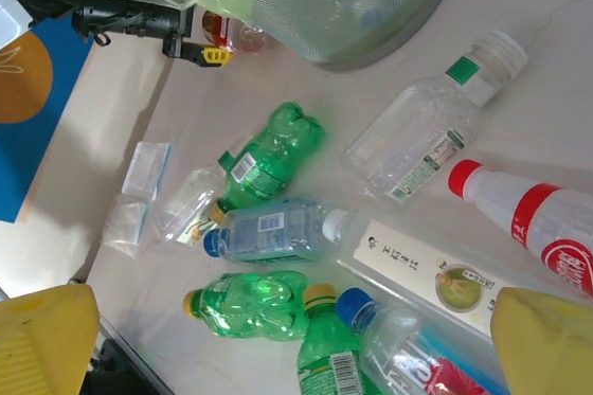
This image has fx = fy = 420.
- Would a rightward sideways sweep of the gripper, in the camera's view, be the direction that could clip the blue cap at 353,300?
- Yes.
- Which direction, as seen by the camera, would carry the green Sprite bottle at 264,167 toward the blue cap at 353,300 rather than away from it: right or left?
- Right.
- Ranked by vertical place in the image, with rank 1 nearest the top edge, which of the green Sprite bottle at 264,167 or the blue cap at 353,300 has the higher-numbered rank?
- The blue cap.
